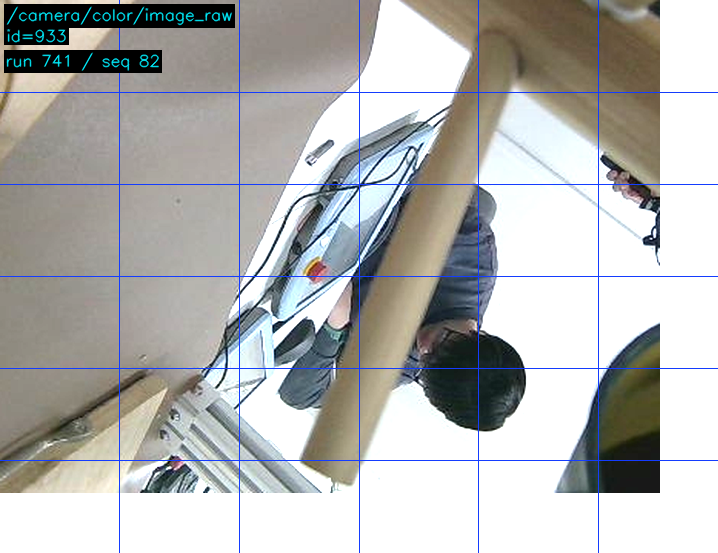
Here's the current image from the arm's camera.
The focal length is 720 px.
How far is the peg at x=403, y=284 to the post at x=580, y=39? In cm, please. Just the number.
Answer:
5.2
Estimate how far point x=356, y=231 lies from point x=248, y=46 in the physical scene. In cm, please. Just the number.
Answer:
72.6
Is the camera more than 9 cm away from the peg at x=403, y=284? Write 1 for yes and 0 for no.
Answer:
1
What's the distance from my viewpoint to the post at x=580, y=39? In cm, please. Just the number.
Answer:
11.9
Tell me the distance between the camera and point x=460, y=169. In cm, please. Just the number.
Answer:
12.1
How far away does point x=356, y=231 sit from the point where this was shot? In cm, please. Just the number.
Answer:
103.2
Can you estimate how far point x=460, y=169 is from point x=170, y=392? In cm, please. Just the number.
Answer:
47.9
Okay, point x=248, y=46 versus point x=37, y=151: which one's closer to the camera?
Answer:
point x=37, y=151
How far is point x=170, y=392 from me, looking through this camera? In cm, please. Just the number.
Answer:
56.1
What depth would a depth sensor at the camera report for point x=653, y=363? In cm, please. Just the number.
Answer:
13.1
